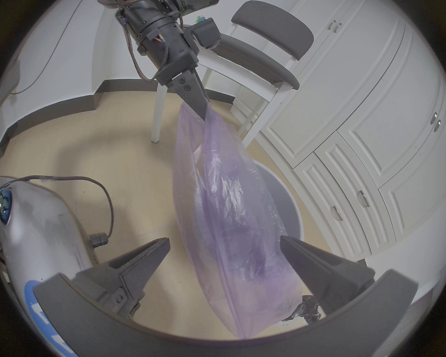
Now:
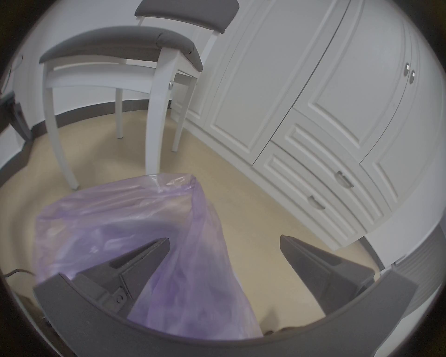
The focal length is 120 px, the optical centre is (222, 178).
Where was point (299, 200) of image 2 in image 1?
[323, 208]
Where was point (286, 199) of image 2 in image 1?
[313, 205]
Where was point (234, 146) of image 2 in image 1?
[282, 149]
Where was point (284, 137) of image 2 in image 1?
[325, 152]
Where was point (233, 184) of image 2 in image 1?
hidden
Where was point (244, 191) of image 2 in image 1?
hidden
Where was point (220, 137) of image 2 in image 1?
[272, 139]
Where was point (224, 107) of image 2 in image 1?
[282, 116]
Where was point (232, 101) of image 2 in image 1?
[290, 113]
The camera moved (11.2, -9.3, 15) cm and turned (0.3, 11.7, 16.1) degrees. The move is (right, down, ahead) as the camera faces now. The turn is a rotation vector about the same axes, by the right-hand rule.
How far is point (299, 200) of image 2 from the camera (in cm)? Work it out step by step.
Same point in image 1: (323, 208)
Lens distortion: too large to triangulate
Depth by eye ≈ 57.6 cm
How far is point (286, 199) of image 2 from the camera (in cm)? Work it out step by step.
Same point in image 1: (313, 205)
Lens distortion: too large to triangulate
Depth by eye ≈ 63.0 cm
